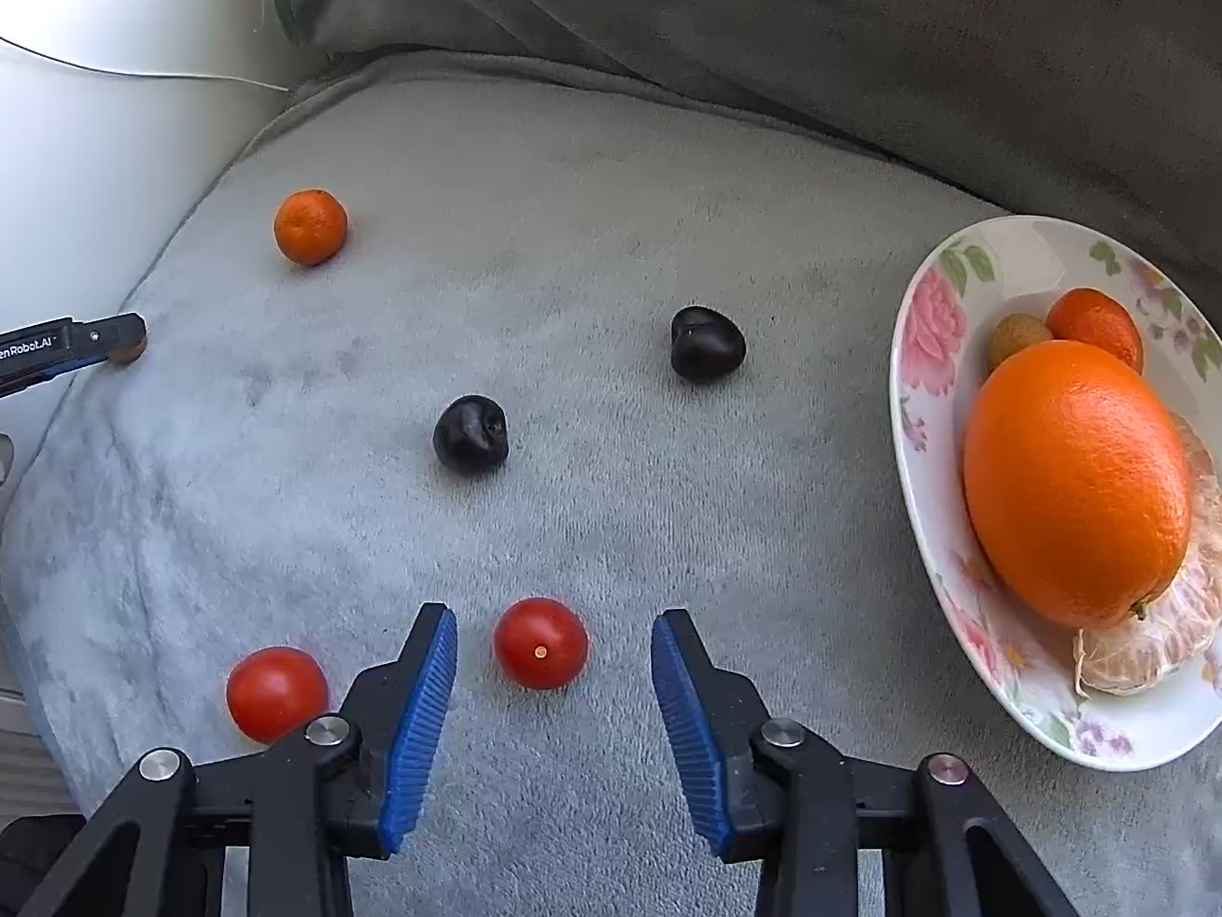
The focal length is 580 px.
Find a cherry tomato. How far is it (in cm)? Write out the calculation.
Position in the image: (541, 647)
Endpoints: (494, 643), (587, 643)
Size in pixels = 587 - 494 = 93 px
Physical size ~ 2.4 cm
Distance from the camera = focal length * physical size / size in pixels = 580 * 2.4 / 93 = 15.0 cm
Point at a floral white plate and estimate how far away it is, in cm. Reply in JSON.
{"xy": [1008, 263], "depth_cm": 13.9}
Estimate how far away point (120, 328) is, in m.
0.244
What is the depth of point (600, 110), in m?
0.247
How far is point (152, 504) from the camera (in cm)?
22.2
